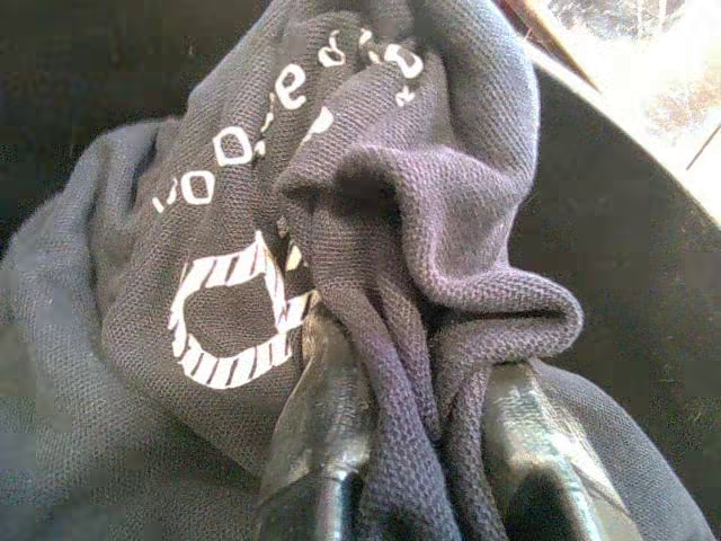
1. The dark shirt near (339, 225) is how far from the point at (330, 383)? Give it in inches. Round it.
Roughly 1in
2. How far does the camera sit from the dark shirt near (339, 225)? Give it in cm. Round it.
Roughly 7cm
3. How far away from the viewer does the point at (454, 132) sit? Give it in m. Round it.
Roughly 0.08m
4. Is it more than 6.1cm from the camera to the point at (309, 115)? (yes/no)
Yes
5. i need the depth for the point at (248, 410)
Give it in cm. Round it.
Roughly 10cm
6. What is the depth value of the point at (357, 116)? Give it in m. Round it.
Roughly 0.08m
